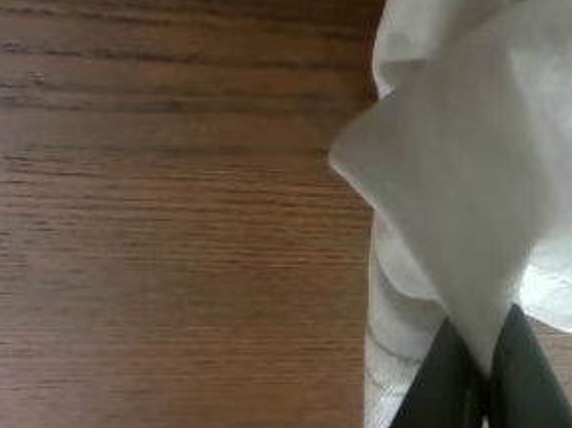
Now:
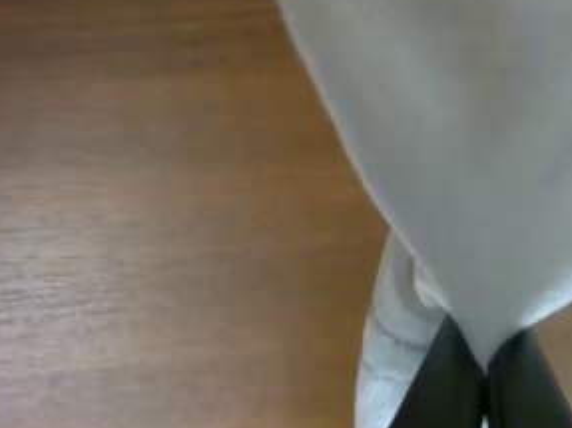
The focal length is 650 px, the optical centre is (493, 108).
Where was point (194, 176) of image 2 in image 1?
[133, 344]
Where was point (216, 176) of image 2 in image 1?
[180, 345]
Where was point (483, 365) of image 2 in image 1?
on the gripper
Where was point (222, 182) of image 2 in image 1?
[190, 355]
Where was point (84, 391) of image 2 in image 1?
out of view
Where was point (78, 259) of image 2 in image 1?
out of view
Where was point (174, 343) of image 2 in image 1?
out of view
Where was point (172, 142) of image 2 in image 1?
[95, 287]
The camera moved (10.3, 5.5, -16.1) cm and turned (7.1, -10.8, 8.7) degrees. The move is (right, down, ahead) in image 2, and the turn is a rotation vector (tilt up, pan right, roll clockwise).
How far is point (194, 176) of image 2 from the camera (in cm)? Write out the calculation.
In image 1: (133, 344)
Lens distortion: small
With the camera's turn undone = (133, 344) rotated by (-7.1, 10.8, -8.7) degrees = (308, 460)
Parallax in y = 460 − 176 = 284 px
Pixels from centre = 460 − 108 = 352 px
Depth = (focal length × move down − pixels from centre × move ahead) ÷ parallax = (650 × 5.5 − 352 × (-16.1)) ÷ 284 = (3575 − (-5667.2)) ÷ 284 = 9242.2 ÷ 284 = 32.5 cm
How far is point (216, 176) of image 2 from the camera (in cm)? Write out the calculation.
In image 1: (180, 345)
Lens distortion: small
With the camera's turn undone = (180, 345) rotated by (-7.1, 10.8, -8.7) degrees = (350, 458)
Parallax in y = 458 − 176 = 282 px
Pixels from centre = 458 − 108 = 350 px
Depth = (focal length × move down − pixels from centre × move ahead) ÷ parallax = (650 × 5.5 − 350 × (-16.1)) ÷ 282 = (3575 − (-5635)) ÷ 282 = 9210 ÷ 282 = 32.7 cm
